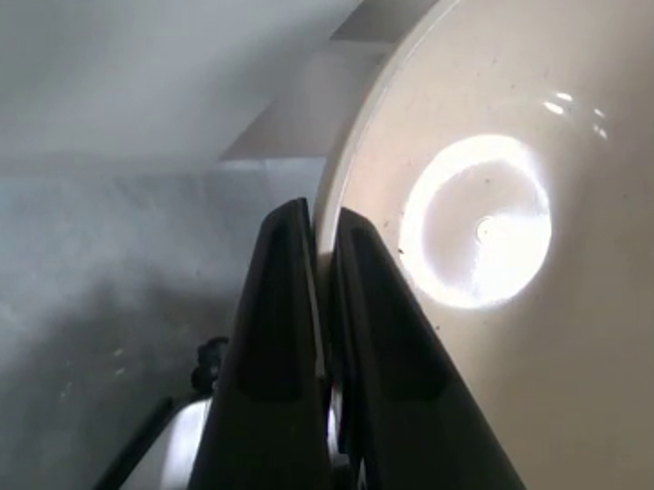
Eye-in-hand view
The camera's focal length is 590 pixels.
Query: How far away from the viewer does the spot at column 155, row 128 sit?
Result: 55.9 centimetres
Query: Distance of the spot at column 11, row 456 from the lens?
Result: 66.8 centimetres
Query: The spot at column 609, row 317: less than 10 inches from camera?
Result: yes
